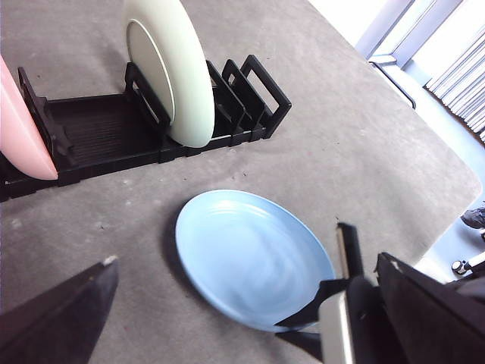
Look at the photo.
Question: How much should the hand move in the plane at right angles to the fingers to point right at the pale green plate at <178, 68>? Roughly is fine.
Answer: left: 0.07 m and up: 0.06 m

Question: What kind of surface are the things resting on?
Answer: A grey, speckled tabletop or counter

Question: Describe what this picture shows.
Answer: A dark gripper reaches over a grey surface to the edge of a light blue plate, with a pink plate and a pale green plate standing in a black rack behind it.

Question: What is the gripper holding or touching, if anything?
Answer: The edge of a blue plate, it seems

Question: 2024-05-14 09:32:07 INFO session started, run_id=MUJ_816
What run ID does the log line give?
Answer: MUJ_816

